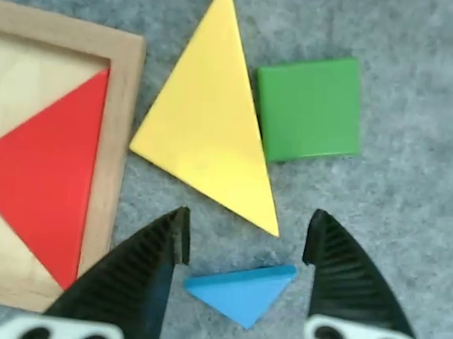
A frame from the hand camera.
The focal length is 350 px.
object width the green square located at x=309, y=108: 3.6 cm
